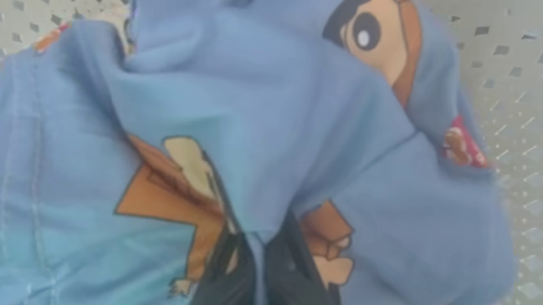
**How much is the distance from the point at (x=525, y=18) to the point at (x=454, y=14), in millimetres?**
25 mm

